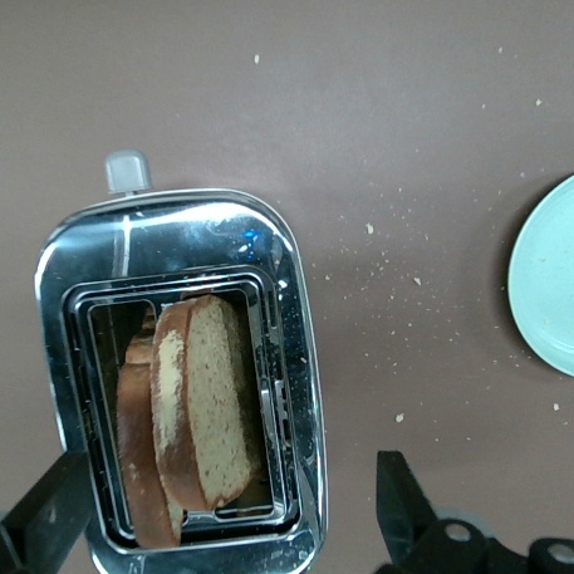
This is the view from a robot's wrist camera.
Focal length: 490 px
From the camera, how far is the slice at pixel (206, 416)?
9 inches
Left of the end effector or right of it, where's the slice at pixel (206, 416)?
left
